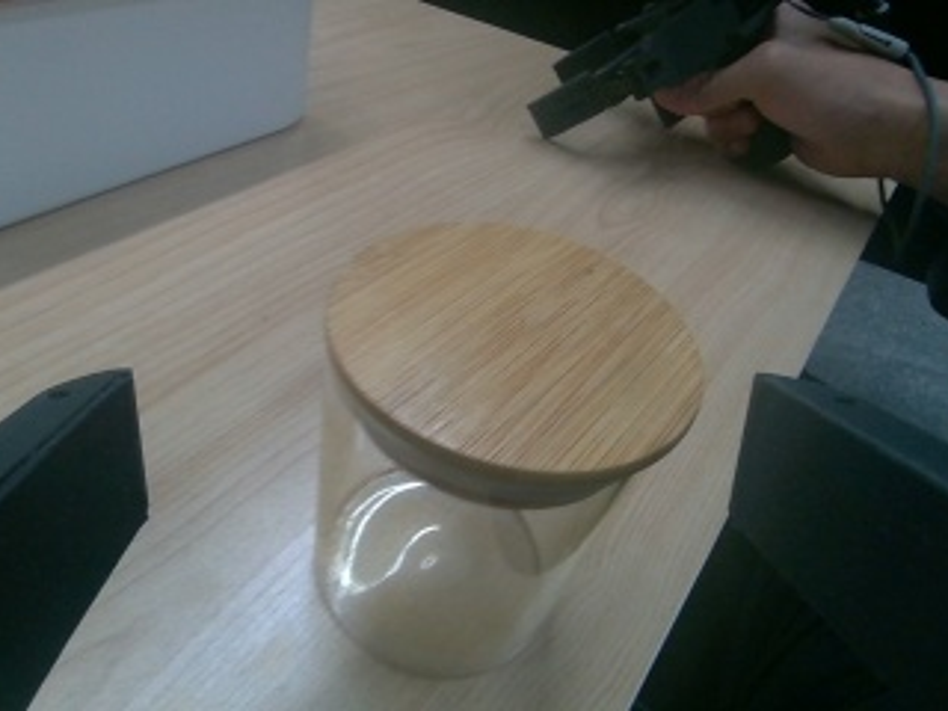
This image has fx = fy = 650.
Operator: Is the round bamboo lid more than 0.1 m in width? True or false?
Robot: false
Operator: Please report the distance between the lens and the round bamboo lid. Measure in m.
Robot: 0.110 m
